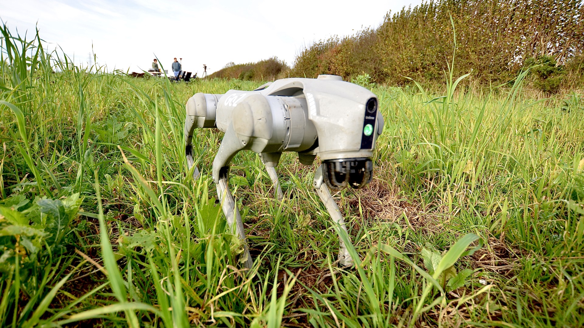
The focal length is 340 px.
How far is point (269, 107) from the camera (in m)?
0.653
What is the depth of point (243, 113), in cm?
67.0
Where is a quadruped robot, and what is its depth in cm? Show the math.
Pixel: (291, 129)
Endpoints: (184, 132), (375, 139)
Apparent size = sqrt((375 - 184)^2 + (139 - 132)^2) = 191 px
Real size ≈ 38.2 cm
Depth = focal length * real size / apparent size = 340 * 38.2 / 191 = 68.0 cm
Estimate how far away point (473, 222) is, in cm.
98.5
